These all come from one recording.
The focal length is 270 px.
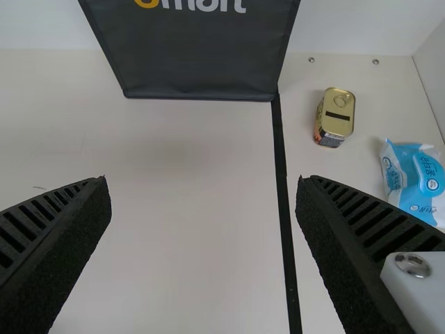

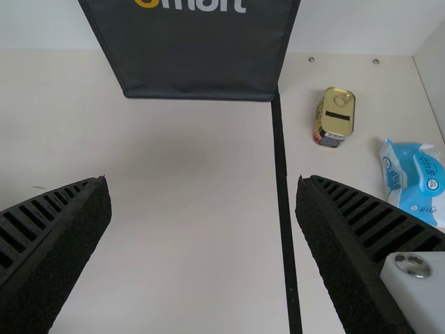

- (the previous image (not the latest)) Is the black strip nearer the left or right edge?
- Right
